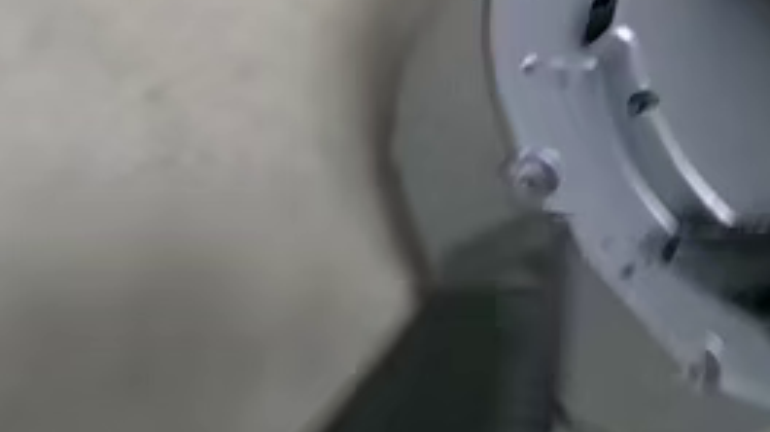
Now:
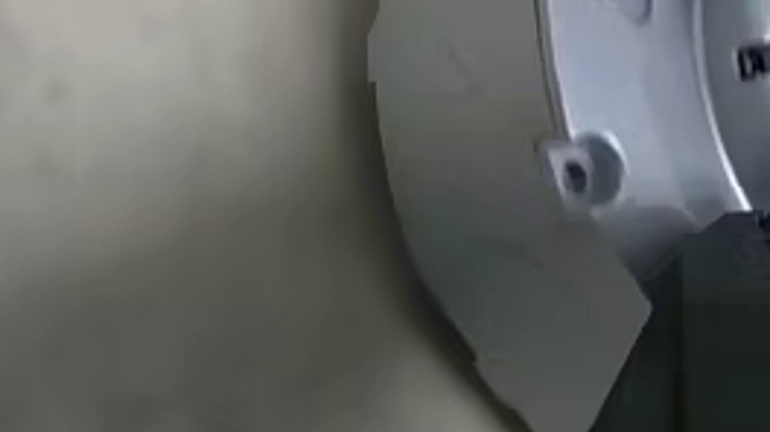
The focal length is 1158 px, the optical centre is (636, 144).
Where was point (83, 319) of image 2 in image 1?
[245, 274]
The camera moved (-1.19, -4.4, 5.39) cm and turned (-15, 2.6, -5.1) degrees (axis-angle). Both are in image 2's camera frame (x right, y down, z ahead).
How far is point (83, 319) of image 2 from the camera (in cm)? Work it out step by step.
Same point in image 1: (245, 274)
Lens distortion: small
With the camera's turn undone = (245, 274) rotated by (15, -2.6, 5.1) degrees = (185, -70)
Parallax in y = -70 - 319 = -389 px
Pixels from centre = -70 - 144 = -214 px
Depth = (focal length · move down - pixels from centre · move ahead) / parallax = (1158 · (-4.4) - (-214) · 5.39) / (-389) = (-5095.2 - (-1153.46)) / (-389) = -3941.74 / (-389) = 10.1 cm
